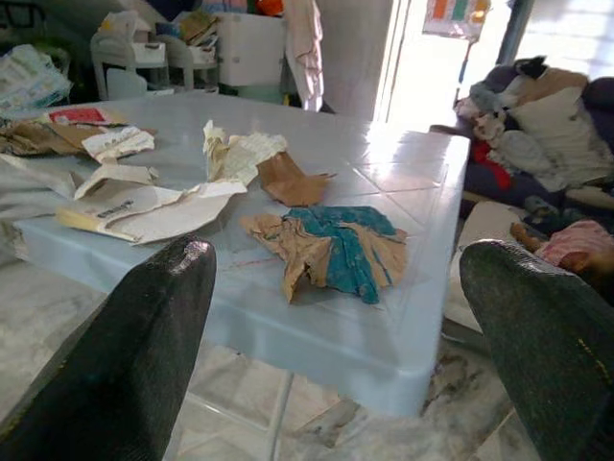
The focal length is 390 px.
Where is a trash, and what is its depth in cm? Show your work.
Pixel: (284, 181)
Edge pixels: (257, 165), (321, 195)
Span in pixels = sqrt((321 - 257)^2 + (195 - 165)^2) = 71 px
Actual span: about 8.3 cm
Distance = focal length * actual span / span in pixels = 390 * 8.3 / 71 = 45.6 cm
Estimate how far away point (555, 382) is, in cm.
6.9
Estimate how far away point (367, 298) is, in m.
0.270
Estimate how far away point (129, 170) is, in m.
0.416
